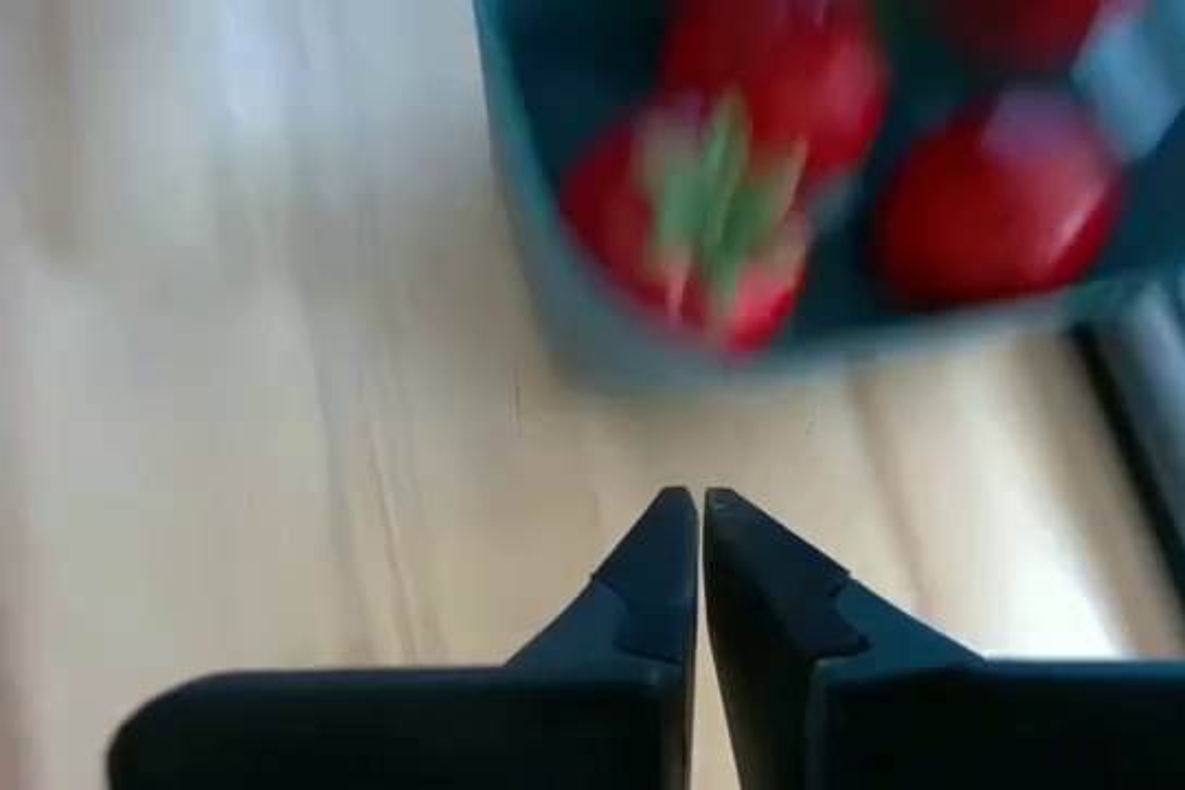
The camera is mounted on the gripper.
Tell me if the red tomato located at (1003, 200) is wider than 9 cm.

no

